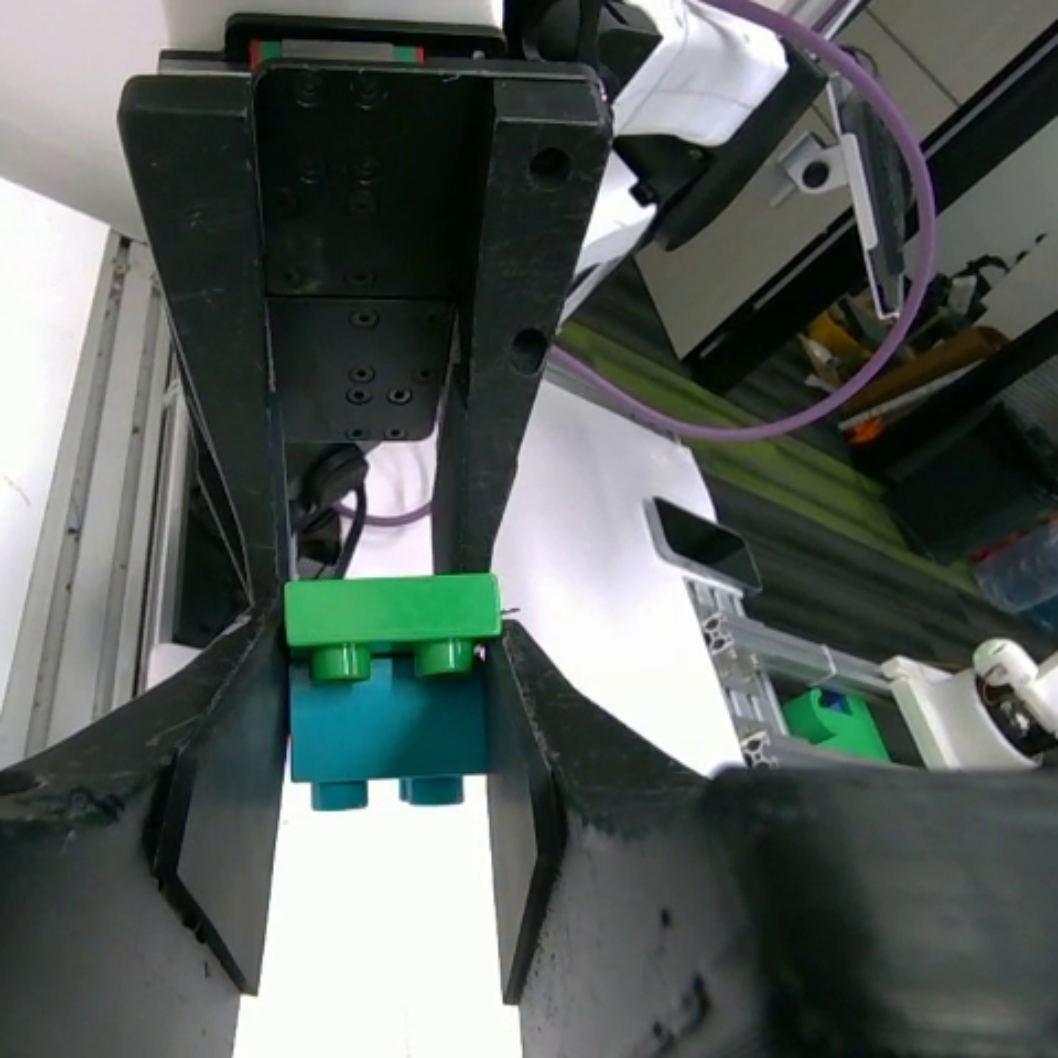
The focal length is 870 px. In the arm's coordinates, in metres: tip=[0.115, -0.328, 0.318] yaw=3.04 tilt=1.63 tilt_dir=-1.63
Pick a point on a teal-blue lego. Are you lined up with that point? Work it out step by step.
Teal-blue lego: pixel (395, 726)
Going straight down, the gripper lands at: (388, 633)
Error right in the image ≈ -0.001 m
Error up in the image ≈ -0.021 m
Image right, in the arm's axes = (cos(yaw), sin(yaw)) = (cos(3.04), sin(3.04)) = (-0.995, 0.101)
Image up, in the arm's axes = (-sin(yaw), cos(yaw)) = (-0.101, -0.995)
Move = error right · image right + error up · image up = -0.001 · (-0.995, 0.101) + (-0.021) · (-0.101, -0.995) = (0.003, 0.021) m
Goal = tip + move = (0.115, -0.328) + (0.003, 0.021) = (0.118, -0.307) m
Length of the move = √(0.003² + 0.021²) = 0.021 m
Lined up (within 0.02 m)? 0.021 ≥ 0.02, so no
